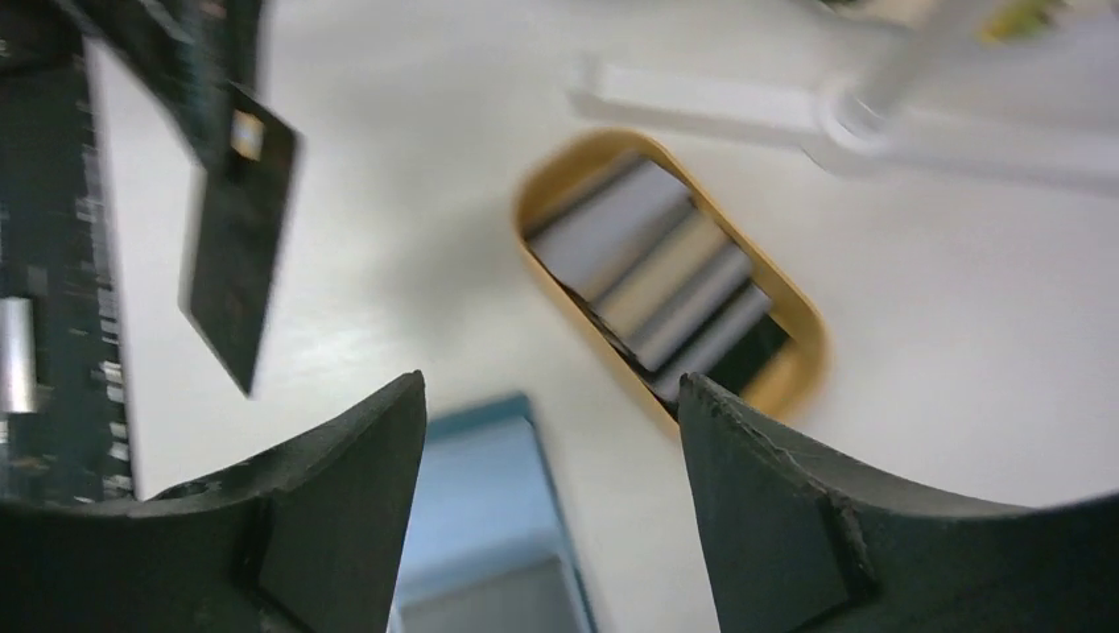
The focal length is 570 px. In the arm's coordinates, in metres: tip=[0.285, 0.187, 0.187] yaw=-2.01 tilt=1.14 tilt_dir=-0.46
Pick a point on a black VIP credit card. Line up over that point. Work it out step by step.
Black VIP credit card: at (243, 214)
Spot straight below the gripper: (536, 426)
Offset right in the picture ≈ -0.087 m
Offset up in the picture ≈ 0.047 m
Picture right, in the arm's axes = (cos(yaw), sin(yaw)) = (cos(-2.01), sin(-2.01)) = (-0.425, -0.905)
Picture up, in the arm's axes = (-sin(yaw), cos(yaw)) = (0.905, -0.425)
Move = offset right × picture right + offset up × picture up = -0.087 × (-0.425, -0.905) + 0.047 × (0.905, -0.425) = (0.080, 0.059) m
Goal = tip + move = (0.285, 0.187) + (0.080, 0.059) = (0.365, 0.246) m
Distance to move = √(0.080² + 0.059²) = 0.099 m
Already lined up (within 0.02 m)? 0.099 ≥ 0.02, so no
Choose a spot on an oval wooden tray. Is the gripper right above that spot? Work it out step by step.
Oval wooden tray: at (787, 381)
Spot straight below the gripper: (536, 426)
Offset right in the picture ≈ 0.140 m
Offset up in the picture ≈ 0.024 m
Picture right, in the arm's axes = (cos(yaw), sin(yaw)) = (cos(-2.01), sin(-2.01)) = (-0.425, -0.905)
Picture up, in the arm's axes = (-sin(yaw), cos(yaw)) = (0.905, -0.425)
Move = offset right × picture right + offset up × picture up = 0.140 × (-0.425, -0.905) + 0.024 × (0.905, -0.425) = (-0.038, -0.137) m
Goal = tip + move = (0.285, 0.187) + (-0.038, -0.137) = (0.247, 0.050) m
Distance to move = √((-0.038)² + (-0.137)²) = 0.142 m
Lined up (within 0.02 m)? 0.142 ≥ 0.02, so no
